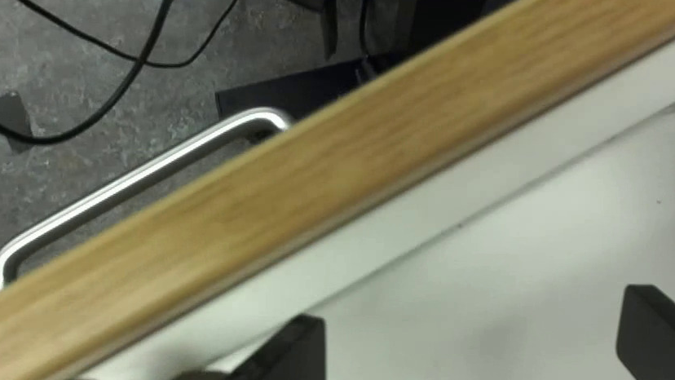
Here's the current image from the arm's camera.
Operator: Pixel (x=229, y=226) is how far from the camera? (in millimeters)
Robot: 133 mm.
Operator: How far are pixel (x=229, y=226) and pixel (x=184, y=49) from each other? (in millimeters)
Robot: 946 mm.
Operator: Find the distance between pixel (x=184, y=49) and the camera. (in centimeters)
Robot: 101.8 cm.
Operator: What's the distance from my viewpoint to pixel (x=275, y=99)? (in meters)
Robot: 0.937 m.
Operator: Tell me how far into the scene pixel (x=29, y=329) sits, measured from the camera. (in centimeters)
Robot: 13.1 cm.
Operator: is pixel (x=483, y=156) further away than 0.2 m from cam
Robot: No.
